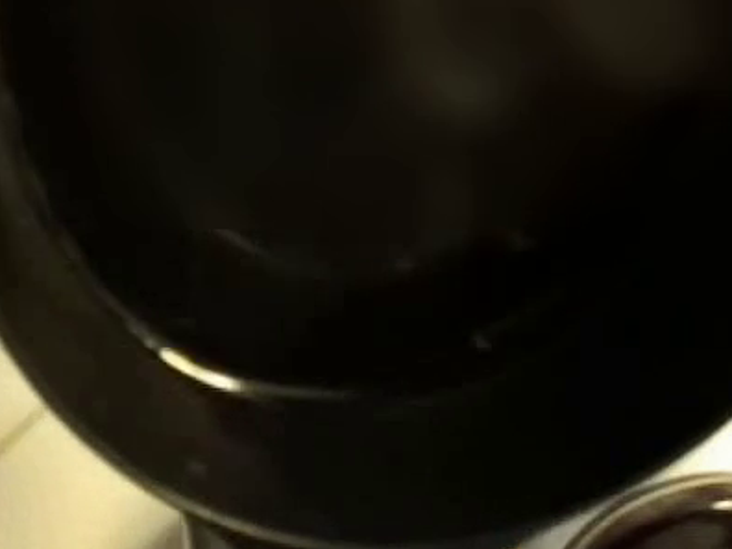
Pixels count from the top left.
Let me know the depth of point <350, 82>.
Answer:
Its depth is about 15.2 centimeters.
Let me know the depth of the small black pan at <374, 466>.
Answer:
Its depth is about 14.9 centimeters.
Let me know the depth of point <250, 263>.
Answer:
Its depth is about 15.7 centimeters.
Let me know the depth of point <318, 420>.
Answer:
Its depth is about 15.4 centimeters.
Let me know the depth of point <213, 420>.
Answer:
Its depth is about 14.8 centimeters.
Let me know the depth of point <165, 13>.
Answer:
Its depth is about 14.5 centimeters.
